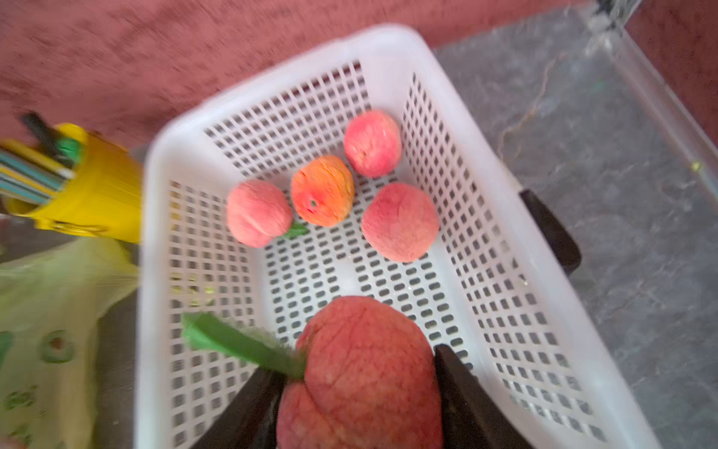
[request] At what distance from the camera does the red-pink peach seen at (365, 388) appear?
[reply] 0.072 m
[request] Depth reading at the white perforated plastic basket seen at (151, 217)?
[reply] 0.215 m
[request] Please give distance of the spot at (567, 311) from the red-pink peach seen at (365, 388).
[reply] 0.124 m
[request] At what distance from the camera does the spot at (333, 240) appear?
[reply] 0.281 m
[request] Does the spot at (133, 181) fall at a range of less than 0.2 m from the camera? Write 1 for yes and 0 for no.
[reply] 0
